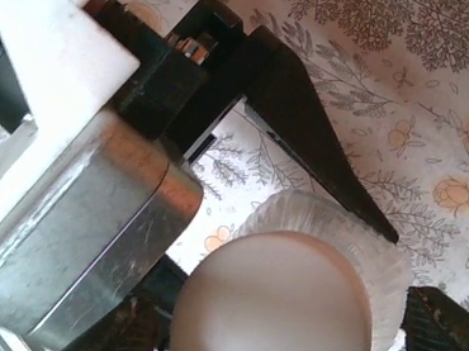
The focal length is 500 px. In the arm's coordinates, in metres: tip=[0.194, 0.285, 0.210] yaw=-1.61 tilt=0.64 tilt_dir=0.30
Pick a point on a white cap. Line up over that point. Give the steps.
White cap: pixel (270, 335)
Spot straight below the gripper: (282, 314)
Error right in the picture ~ -0.001 m
Error up in the picture ~ -0.003 m
Picture right, in the arm's axes = (cos(yaw), sin(yaw)) = (cos(-1.61), sin(-1.61)) = (-0.039, -0.999)
Picture up, in the arm's axes = (-sin(yaw), cos(yaw)) = (0.999, -0.039)
Move = error right * picture right + error up * picture up = -0.001 * (-0.039, -0.999) + (-0.003) * (0.999, -0.039) = (-0.003, 0.001) m
New position = tip + move = (0.194, 0.285) + (-0.003, 0.001) = (0.191, 0.286) m
Distance to move = sqrt((-0.003)**2 + 0.001**2) = 0.003 m
Lined up already (within 0.02 m)? 0.003 < 0.02, so yes
